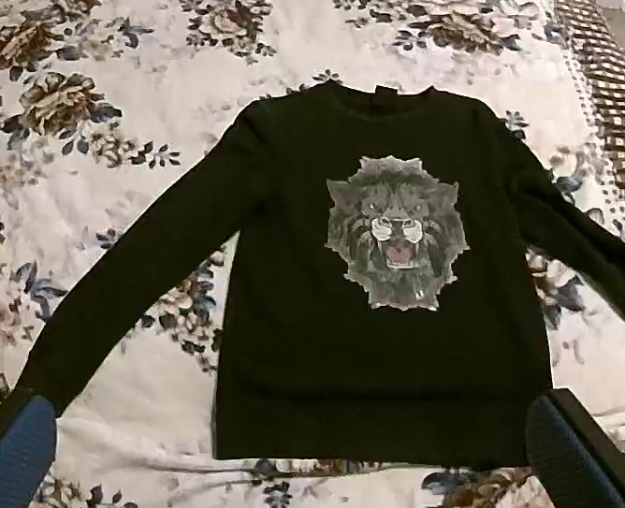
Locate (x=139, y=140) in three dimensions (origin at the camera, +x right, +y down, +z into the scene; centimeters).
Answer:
(-27.6, -18.0, 87.9)

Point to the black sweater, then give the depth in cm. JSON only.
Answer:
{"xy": [369, 264], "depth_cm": 77.2}

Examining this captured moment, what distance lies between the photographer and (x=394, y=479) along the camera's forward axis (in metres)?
0.661

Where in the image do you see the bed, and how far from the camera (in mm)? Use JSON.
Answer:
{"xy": [60, 114], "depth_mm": 904}

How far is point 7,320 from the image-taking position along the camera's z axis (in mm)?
724

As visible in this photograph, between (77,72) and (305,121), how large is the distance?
44.5 centimetres

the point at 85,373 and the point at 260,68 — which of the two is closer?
the point at 85,373

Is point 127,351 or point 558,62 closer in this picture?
point 127,351

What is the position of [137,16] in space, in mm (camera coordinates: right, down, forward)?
(-350, -475, 1044)

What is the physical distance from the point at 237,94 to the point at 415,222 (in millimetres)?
376

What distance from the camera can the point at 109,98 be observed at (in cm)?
92.6

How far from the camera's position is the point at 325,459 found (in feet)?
2.186

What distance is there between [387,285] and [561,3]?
83.9 centimetres

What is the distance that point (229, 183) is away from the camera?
0.826m

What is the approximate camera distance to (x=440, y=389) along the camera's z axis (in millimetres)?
691

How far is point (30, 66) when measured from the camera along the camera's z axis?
96.3cm

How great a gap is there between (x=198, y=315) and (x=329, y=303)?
17.0 centimetres

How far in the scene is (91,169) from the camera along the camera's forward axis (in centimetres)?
84.6

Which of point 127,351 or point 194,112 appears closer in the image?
point 127,351
